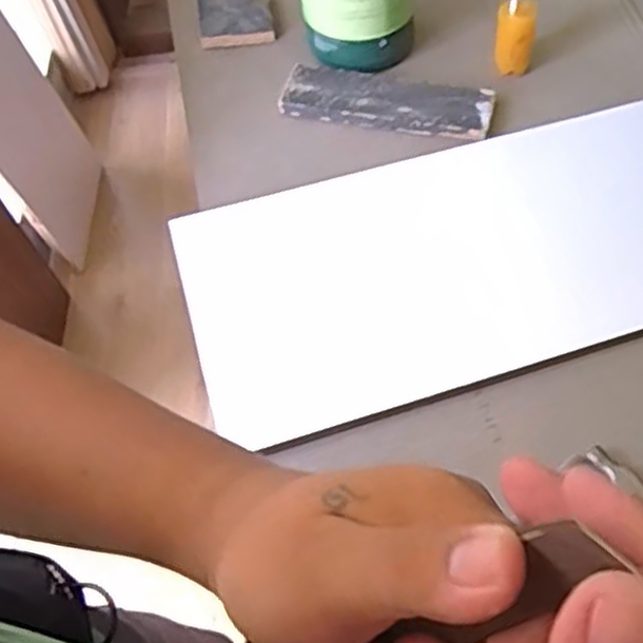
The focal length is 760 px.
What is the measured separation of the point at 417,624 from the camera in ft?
0.768

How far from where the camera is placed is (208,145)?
110.4cm

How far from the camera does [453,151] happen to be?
3.221 ft

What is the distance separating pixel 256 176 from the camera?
106.5 cm

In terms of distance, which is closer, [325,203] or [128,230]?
[325,203]

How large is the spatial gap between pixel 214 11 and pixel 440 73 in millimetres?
369

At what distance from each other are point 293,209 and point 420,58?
33.2 centimetres

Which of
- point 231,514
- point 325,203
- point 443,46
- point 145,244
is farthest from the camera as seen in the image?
point 145,244

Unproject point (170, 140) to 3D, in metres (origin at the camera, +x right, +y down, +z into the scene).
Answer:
(-0.373, -0.454, 1.938)

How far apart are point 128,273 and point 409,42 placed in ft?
2.891

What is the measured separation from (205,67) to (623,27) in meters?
0.649

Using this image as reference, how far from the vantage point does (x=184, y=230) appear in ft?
3.179

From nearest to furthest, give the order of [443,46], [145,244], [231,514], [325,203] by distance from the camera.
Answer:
[231,514] < [325,203] < [443,46] < [145,244]

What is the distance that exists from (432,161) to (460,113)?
0.098m

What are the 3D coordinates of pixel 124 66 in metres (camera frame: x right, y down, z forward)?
(-0.520, -0.685, 2.085)

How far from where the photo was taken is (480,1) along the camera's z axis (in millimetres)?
1214

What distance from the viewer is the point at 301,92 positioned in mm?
1077

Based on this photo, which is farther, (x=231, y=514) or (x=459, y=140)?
(x=459, y=140)

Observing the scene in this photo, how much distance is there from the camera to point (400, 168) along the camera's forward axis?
977 mm

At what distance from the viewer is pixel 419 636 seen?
233mm

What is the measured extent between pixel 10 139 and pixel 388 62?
86.9cm

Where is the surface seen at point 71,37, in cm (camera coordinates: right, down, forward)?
(-60.2, -69.3, 190.4)
